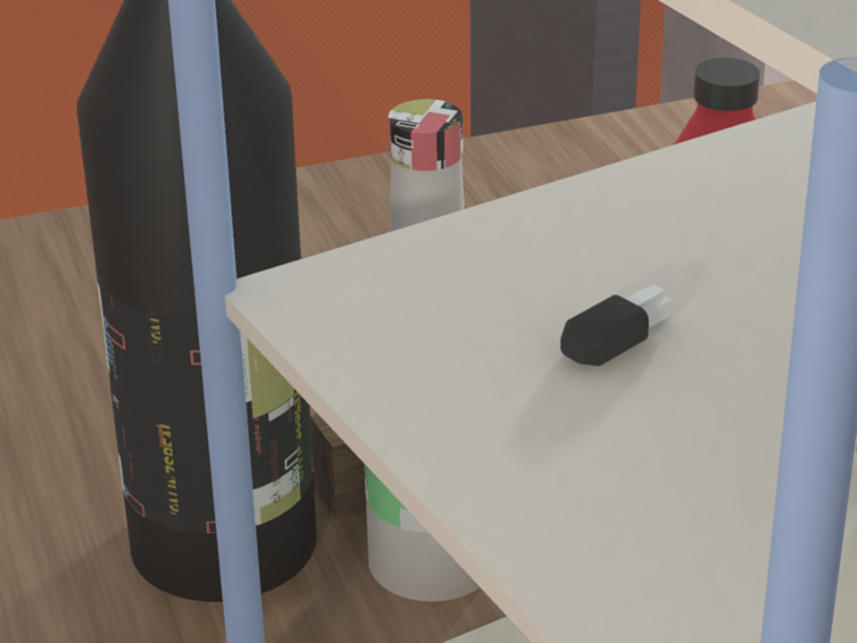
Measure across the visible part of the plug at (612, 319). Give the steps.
Actual size ≈ 1.9 cm
Edges: (602, 301), (630, 349)
Apparent size = √((630 - 602)² + (349 - 301)²) = 56 px
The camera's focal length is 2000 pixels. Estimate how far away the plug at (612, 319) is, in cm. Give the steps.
Distance from the camera = focal length × actual size / apparent size = 2000 × 1.9 / 56 = 67.9 cm
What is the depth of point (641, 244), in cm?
73.7
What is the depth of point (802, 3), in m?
0.399
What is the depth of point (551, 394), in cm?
65.7
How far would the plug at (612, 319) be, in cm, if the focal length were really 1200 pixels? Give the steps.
Distance from the camera = focal length × actual size / apparent size = 1200 × 1.9 / 56 = 40.7 cm
